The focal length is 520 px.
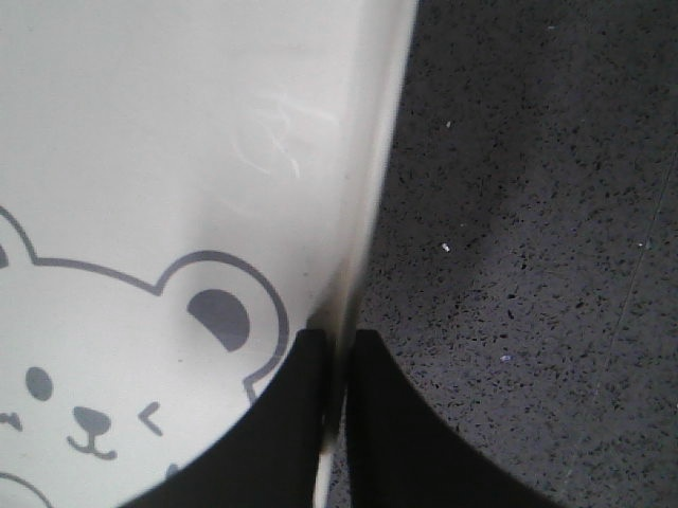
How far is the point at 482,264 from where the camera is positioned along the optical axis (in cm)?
26.5

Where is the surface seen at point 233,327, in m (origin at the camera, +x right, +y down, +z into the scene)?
(-0.029, 0.025, 0.144)

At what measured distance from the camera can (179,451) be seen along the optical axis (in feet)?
0.511

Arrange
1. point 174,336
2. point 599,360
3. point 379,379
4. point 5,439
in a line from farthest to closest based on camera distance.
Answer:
point 599,360
point 5,439
point 174,336
point 379,379

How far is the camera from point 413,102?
0.274 metres

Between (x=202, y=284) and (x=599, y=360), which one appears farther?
(x=599, y=360)

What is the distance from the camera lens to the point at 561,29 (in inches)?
10.40

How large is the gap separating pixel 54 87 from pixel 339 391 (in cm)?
10.2

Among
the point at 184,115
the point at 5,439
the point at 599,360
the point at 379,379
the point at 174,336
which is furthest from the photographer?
the point at 599,360

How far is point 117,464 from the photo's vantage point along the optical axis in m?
0.163

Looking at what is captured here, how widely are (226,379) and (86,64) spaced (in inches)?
3.49

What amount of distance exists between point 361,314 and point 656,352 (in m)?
0.141

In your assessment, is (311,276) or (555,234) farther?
(555,234)

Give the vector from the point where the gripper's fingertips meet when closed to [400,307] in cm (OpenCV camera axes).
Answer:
(3.2, 0.7, 15.1)

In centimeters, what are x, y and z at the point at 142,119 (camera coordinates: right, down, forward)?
(-5.0, -3.0, 13.2)

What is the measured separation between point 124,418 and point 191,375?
0.028 metres

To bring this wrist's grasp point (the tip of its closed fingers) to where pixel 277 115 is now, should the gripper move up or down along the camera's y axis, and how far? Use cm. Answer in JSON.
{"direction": "up", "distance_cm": 5.7}

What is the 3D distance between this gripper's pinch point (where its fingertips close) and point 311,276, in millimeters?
27

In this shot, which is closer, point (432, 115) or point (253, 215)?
point (253, 215)

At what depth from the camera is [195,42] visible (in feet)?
0.380

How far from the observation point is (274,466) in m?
0.066

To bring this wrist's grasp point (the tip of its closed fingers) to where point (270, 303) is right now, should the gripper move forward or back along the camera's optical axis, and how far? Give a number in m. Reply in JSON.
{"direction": "forward", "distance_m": 0.021}

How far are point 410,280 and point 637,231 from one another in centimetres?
11.1

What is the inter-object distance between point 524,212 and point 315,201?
0.165 m

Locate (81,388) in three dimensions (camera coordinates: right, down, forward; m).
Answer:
(-0.079, 0.046, 0.161)

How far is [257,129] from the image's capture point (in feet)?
0.401

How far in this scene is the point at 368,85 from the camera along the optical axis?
0.118 meters
